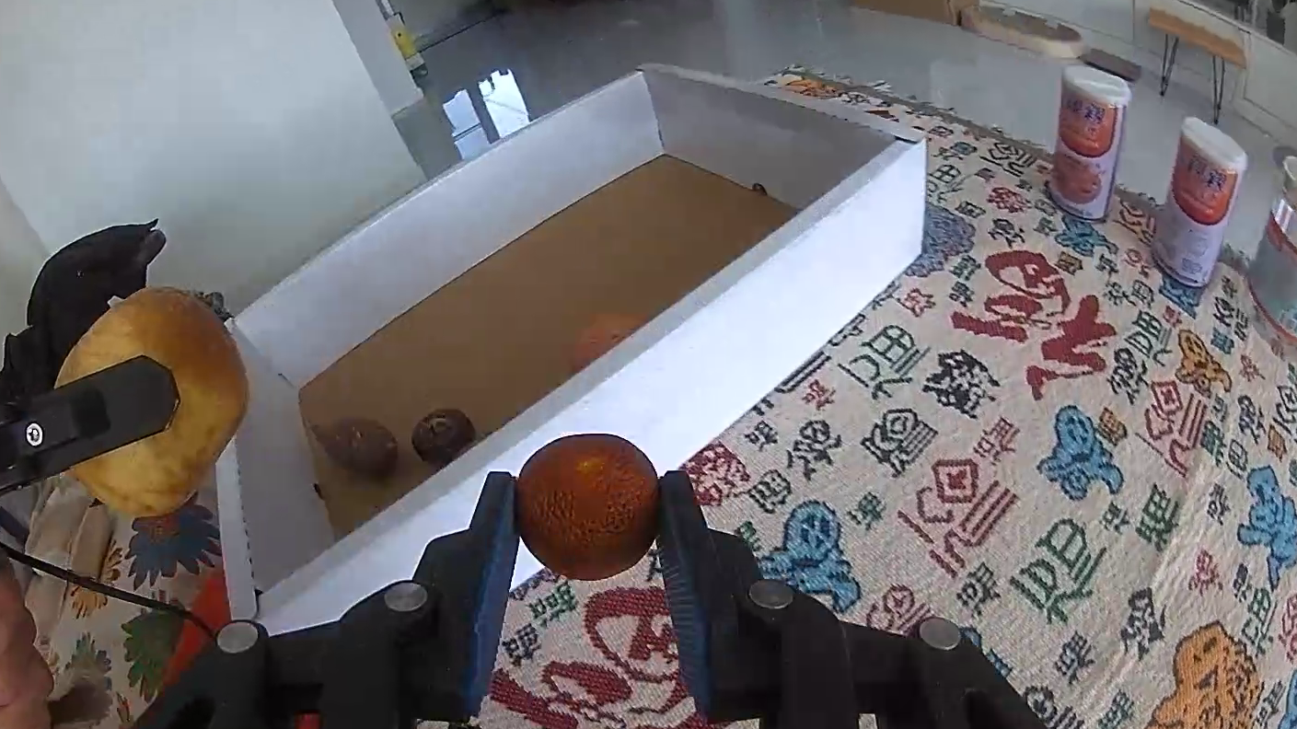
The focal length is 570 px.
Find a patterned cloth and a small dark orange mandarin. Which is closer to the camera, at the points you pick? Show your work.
Patterned cloth: at (990, 491), depth ≈ 24.0 cm
Small dark orange mandarin: at (585, 506), depth ≈ 10.7 cm
Compare the depths: 10.7 < 24.0
Closer to the camera: small dark orange mandarin
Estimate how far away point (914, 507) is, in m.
0.252
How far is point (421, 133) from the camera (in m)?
2.706
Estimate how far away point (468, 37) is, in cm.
421.6
